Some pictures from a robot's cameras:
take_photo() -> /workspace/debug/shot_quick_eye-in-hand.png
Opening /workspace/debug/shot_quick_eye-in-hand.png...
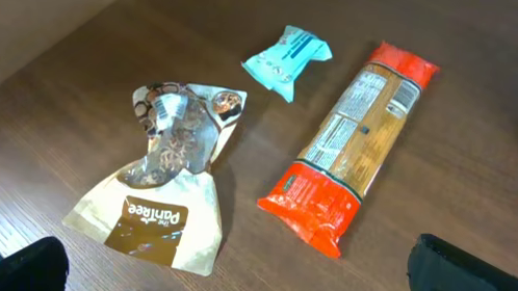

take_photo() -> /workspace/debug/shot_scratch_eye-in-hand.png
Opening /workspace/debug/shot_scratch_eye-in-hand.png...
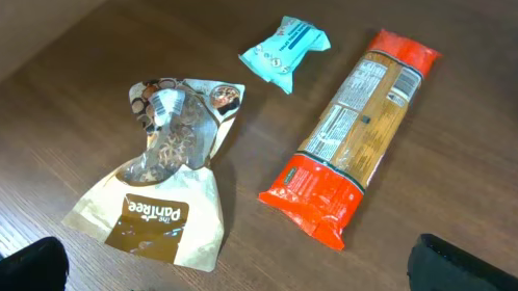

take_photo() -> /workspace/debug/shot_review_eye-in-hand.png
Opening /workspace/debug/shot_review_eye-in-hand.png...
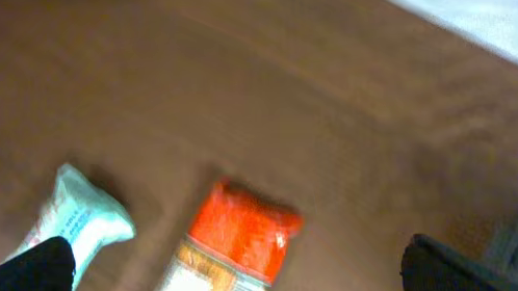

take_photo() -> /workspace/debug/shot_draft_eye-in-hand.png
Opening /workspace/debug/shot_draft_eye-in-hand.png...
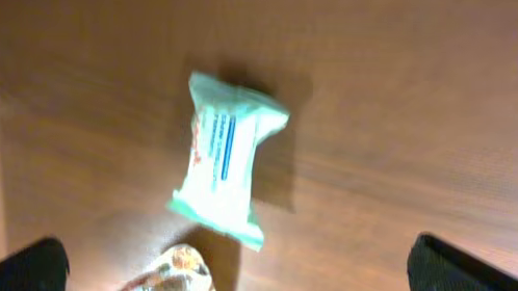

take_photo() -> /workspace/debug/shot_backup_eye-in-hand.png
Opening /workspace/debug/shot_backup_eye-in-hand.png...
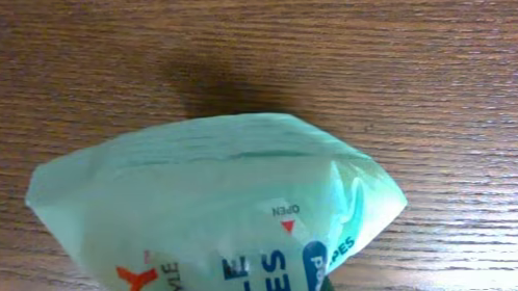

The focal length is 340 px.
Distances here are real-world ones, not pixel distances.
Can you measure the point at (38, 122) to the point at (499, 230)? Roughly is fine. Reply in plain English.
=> Looks like 6 inches.
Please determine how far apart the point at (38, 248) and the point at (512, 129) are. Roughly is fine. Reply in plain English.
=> Around 6 inches, point to point.
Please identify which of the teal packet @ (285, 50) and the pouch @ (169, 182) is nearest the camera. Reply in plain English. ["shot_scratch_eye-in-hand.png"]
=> Closer: the pouch
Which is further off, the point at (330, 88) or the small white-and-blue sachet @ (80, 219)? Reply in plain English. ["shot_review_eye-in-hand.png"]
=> My answer is the point at (330, 88).
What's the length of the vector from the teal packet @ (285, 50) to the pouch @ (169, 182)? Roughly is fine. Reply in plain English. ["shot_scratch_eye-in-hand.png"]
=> Best guess: 9 inches.
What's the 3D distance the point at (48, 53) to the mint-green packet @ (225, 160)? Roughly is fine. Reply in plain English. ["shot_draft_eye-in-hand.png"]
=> Straight line: 10 inches.
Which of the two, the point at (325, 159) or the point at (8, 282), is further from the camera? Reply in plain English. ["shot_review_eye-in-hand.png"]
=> The more distant is the point at (325, 159).
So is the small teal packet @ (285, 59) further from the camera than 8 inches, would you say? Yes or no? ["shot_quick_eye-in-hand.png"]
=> yes
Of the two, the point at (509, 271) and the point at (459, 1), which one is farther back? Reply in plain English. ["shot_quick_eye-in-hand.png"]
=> I think the point at (459, 1).
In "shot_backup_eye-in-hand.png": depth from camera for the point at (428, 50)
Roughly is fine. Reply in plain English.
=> It's about 4 inches away.
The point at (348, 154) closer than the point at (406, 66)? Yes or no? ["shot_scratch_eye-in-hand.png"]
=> yes
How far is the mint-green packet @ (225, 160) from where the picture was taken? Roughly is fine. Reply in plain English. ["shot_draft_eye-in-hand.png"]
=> Close to 10 inches.
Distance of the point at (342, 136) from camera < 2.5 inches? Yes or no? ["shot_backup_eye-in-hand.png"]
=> no
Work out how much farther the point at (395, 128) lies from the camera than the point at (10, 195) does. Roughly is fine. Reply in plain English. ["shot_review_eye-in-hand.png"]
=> It's 2 inches deeper.
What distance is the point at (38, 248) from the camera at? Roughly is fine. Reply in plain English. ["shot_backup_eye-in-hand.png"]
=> I'd say 4 inches.
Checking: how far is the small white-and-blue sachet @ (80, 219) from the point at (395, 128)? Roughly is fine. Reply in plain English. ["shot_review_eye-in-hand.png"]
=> About 13 inches apart.
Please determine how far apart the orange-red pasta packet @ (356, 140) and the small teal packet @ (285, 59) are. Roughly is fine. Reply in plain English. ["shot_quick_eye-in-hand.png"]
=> They're about 5 inches apart.
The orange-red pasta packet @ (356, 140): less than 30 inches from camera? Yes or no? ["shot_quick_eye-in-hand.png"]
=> yes
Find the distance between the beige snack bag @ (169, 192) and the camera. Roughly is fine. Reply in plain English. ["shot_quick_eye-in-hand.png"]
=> I'd estimate 14 inches.
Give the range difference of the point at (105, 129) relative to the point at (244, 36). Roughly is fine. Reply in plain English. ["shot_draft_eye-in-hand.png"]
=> The point at (105, 129) is 3 inches farther back.
